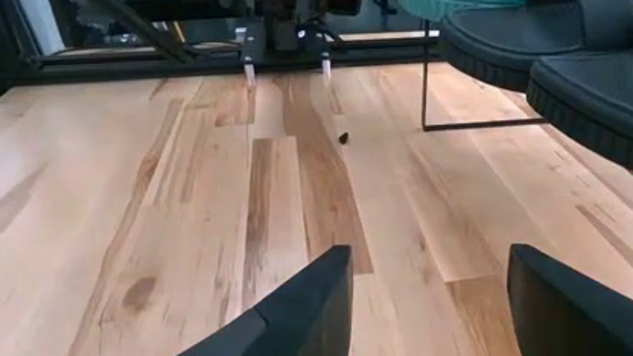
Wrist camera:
<question>How far away from the viewer does point (381,277) sit, in mm?</question>
<answer>337 millimeters.</answer>
<question>How far off is point (565,46) from whoever took this picture, in mm?</question>
<answer>195 millimeters.</answer>
<question>dist point (143,55) to point (297,332), in mm?</question>
<answer>738 millimeters.</answer>
<question>Which of point (297,332) and point (365,78) is at the front, depth-wise?</question>
<answer>Point (297,332).</answer>
